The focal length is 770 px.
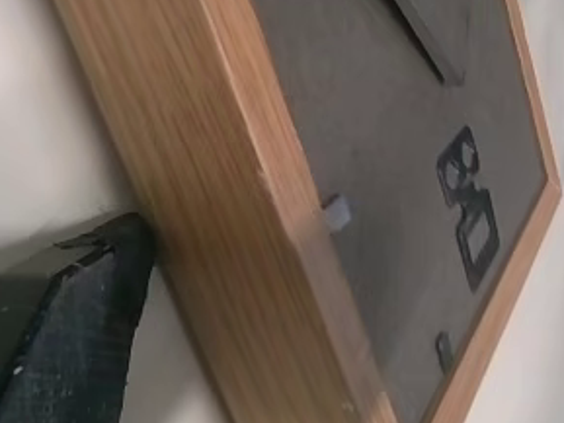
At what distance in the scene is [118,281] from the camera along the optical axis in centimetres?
8.5

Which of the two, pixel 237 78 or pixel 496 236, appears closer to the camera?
pixel 237 78

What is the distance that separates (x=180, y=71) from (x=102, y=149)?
0.073 feet

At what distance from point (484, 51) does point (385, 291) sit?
0.081 metres

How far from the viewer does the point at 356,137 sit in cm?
11.4

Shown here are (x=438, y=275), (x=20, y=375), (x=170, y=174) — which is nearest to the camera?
(x=20, y=375)

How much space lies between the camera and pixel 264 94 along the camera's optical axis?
94mm

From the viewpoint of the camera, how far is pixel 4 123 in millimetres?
96

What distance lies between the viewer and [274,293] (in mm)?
100

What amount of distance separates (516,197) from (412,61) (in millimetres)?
66

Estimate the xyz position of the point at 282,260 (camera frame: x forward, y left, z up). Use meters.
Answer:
(0.098, 0.000, -0.006)

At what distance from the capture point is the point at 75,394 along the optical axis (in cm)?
7.7

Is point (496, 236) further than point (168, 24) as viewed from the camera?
Yes

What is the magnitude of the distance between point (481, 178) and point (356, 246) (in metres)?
0.064

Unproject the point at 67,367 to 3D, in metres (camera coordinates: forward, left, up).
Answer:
(0.076, 0.020, -0.015)

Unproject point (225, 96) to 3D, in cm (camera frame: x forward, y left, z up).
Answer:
(9.0, 0.6, 1.3)

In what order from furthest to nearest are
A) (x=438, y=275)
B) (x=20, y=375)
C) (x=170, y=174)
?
(x=438, y=275) → (x=170, y=174) → (x=20, y=375)

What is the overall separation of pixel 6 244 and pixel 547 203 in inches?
6.20

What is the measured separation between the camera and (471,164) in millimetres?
159

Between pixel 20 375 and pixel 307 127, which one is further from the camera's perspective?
pixel 307 127

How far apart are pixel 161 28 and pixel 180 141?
0.57 inches

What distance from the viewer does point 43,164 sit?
100 mm

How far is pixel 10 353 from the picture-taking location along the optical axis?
0.067 meters
